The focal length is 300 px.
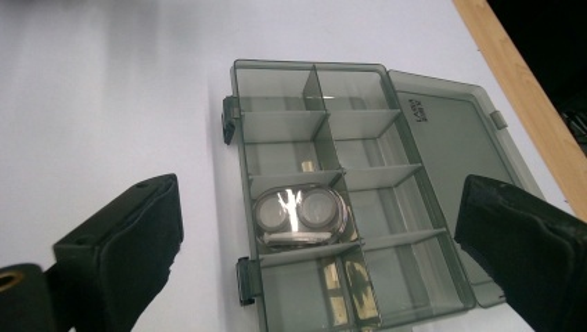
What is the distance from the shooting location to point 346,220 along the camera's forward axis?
0.631ft

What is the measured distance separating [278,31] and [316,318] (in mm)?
270

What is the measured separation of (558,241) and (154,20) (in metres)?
0.33

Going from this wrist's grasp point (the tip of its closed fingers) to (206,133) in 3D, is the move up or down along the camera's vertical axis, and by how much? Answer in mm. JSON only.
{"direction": "up", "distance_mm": 33}

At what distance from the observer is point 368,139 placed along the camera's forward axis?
273 mm

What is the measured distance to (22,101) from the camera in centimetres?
22.1

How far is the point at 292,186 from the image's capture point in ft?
0.66

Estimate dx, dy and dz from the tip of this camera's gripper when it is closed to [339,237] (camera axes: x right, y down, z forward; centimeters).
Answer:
(2.1, 3.9, 7.8)

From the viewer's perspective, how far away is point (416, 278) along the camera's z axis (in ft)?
0.74

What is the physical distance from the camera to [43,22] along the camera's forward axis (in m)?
0.25

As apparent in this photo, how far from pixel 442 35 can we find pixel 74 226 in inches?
16.70

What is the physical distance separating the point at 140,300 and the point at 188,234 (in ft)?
0.47

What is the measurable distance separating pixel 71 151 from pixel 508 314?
13.76 inches

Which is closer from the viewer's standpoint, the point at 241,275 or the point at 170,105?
the point at 241,275

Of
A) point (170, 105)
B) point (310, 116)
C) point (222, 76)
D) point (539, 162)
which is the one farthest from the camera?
point (539, 162)

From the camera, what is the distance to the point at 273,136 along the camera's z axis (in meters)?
0.24

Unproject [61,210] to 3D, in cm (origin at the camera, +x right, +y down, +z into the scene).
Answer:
(-15.1, 3.0, 19.5)

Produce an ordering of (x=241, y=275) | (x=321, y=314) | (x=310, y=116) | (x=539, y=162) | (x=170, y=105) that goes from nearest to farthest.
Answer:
(x=241, y=275)
(x=321, y=314)
(x=310, y=116)
(x=170, y=105)
(x=539, y=162)

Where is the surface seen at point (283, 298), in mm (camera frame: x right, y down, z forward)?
(-7, 88, 200)

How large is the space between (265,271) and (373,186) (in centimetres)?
10.7

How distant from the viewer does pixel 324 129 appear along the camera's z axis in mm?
230

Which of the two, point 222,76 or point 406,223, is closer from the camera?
point 406,223

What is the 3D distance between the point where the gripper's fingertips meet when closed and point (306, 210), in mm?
84

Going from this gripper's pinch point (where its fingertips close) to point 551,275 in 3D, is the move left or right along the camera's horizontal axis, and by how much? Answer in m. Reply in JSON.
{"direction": "right", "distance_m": 0.044}

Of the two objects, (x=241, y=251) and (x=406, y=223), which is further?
(x=406, y=223)

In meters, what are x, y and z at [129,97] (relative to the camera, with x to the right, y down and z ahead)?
(-0.132, -0.055, 0.242)

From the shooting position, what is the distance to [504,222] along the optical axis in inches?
2.83
